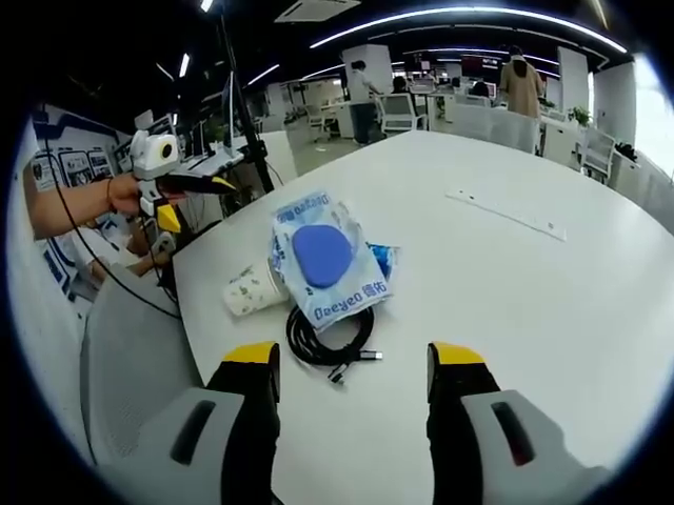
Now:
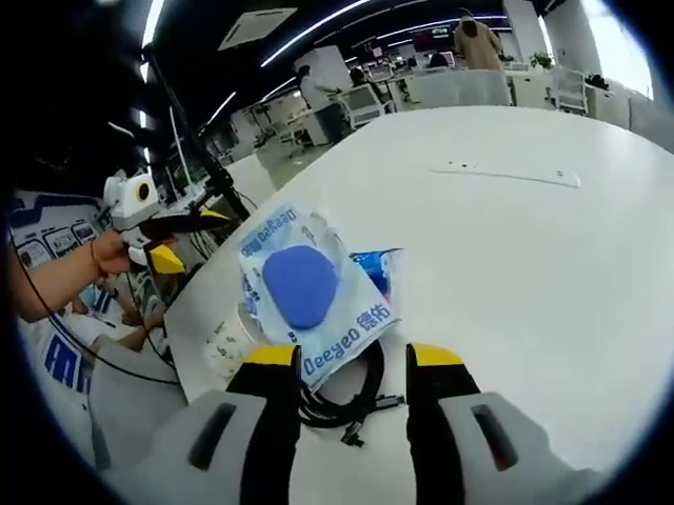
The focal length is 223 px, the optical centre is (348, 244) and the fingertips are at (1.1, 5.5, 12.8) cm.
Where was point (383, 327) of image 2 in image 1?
[379, 297]
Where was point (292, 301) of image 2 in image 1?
[313, 265]
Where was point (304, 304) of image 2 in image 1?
[323, 269]
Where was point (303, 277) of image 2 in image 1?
[326, 249]
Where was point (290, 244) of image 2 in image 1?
[319, 222]
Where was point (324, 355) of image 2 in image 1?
[332, 307]
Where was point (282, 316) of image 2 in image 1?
[303, 274]
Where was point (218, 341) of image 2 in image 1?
[242, 281]
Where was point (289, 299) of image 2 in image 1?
[310, 263]
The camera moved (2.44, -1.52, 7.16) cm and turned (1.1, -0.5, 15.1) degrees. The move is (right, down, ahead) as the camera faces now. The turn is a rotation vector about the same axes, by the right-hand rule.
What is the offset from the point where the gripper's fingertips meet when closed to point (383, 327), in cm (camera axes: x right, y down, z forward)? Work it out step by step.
Same point in image 1: (379, 297)
Lens distortion: too large to triangulate
Depth by eye ≈ 17.4 cm
Right of the camera ≈ 2.8 cm
Down from the camera ≈ 6.9 cm
Offset = (right, down, depth) - fingertips = (2.8, 6.9, 17.4) - (1.1, 5.5, 12.8) = (1.7, 1.4, 4.6) cm
If I closed now, would that point be between the fingertips? no
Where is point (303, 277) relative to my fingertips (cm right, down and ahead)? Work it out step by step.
Same point in image 1: (326, 249)
Lens distortion: small
Corrected for the turn = (326, 249) rotated by (-1.1, 0.5, -15.1) degrees = (331, 259)
Shift in x = 331 - 303 = 28 px
Pixels from centre = 331 - 348 = -17 px
Depth = (focal length · move right - pixels from centre · move ahead) / shift = (223 · 2.44 - (-17) · 7.16) / 28 = (544.12 - (-121.72)) / 28 = 665.84 / 28 = 23.8 cm
Right of the camera = (x - centre x) · depth / focal length = (303 - 348) · 23.8 / 223 = -4.8 cm
Down from the camera = (y - centre y) · depth / focal length = (277 - 244) · 23.8 / 223 = 3.5 cm
Offset = (right, down, depth) - fingertips = (-4.8, 3.5, 23.8) - (1.1, 5.5, 12.8) = (-5.9, -2.0, 11.0) cm
If I closed now, would that point be between the fingertips? no
